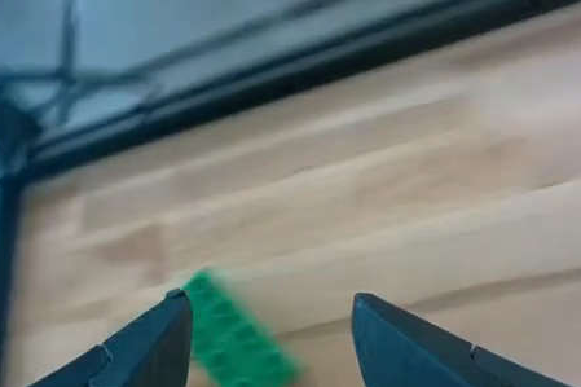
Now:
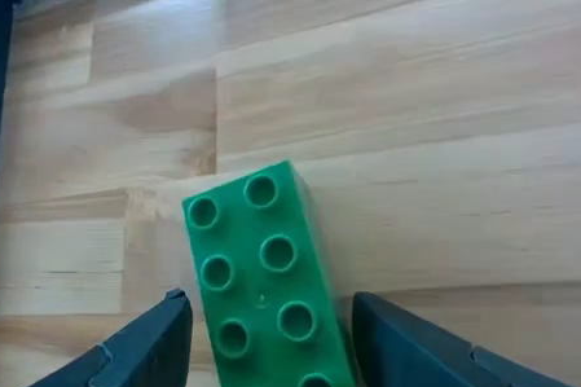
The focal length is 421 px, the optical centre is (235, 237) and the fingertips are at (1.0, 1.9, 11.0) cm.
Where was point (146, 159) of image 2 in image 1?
[117, 280]
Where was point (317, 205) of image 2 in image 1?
[238, 289]
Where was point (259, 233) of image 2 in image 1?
[205, 304]
